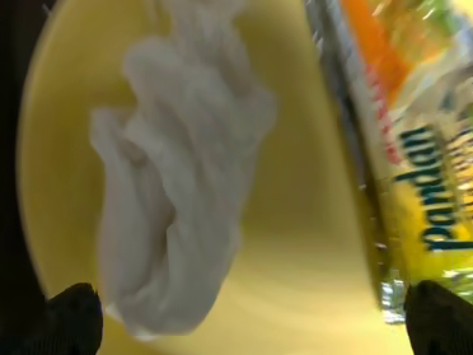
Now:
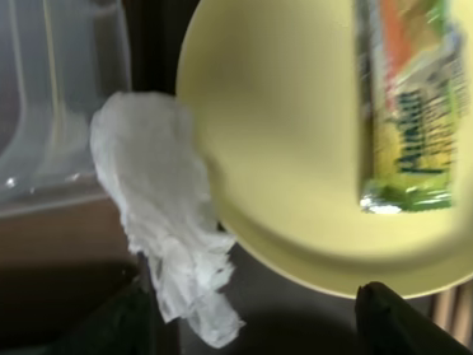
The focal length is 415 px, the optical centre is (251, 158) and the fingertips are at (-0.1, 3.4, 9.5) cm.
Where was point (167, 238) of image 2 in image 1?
out of view
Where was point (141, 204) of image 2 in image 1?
out of view
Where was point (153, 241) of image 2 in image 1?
out of view
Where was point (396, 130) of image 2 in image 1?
[410, 189]
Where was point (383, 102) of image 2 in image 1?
[382, 151]
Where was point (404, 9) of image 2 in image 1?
[382, 4]
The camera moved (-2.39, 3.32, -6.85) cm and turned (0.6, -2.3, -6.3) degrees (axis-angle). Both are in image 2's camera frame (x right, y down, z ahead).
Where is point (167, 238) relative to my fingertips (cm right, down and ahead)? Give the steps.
In image 1: out of view, so can't triangulate
Estimated depth ≈ 15.9 cm
Right of the camera = (x - centre x) × depth / focal length = (167 - 251) × 15.9 / 415 = -3.2 cm
Down from the camera = (y - centre y) × depth / focal length = (238 - 158) × 15.9 / 415 = 3.1 cm
From the fingertips = (right, down, depth) - fingertips = (-3.2, 3.1, 15.9) - (-0.1, 3.4, 9.5) = (-3.1, -0.3, 6.4) cm
Between the fingers? no
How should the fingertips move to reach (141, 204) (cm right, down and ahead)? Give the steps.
In image 1: out of view, so can't triangulate
Estimated depth ≈ 15.7 cm
Right of the camera = (x - centre x) × depth / focal length = (141 - 251) × 15.7 / 415 = -4.2 cm
Down from the camera = (y - centre y) × depth / focal length = (204 - 158) × 15.7 / 415 = 1.7 cm
From the fingertips = (right, down, depth) - fingertips = (-4.2, 1.7, 15.7) - (-0.1, 3.4, 9.5) = (-4.1, -1.7, 6.2) cm
Between the fingers? no
